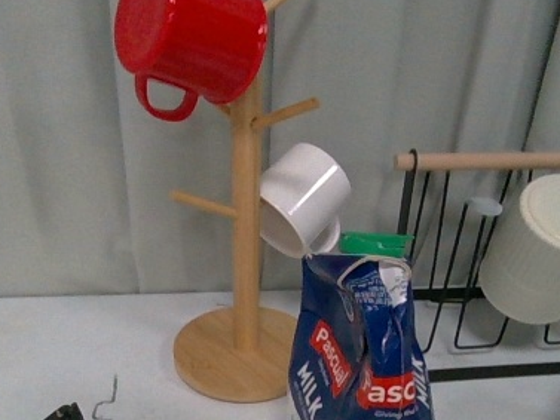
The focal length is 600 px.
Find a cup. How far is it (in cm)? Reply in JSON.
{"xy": [192, 31], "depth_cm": 33.6}
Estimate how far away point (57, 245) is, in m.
0.563
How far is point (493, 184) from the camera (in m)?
0.531
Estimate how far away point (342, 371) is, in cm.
28.5
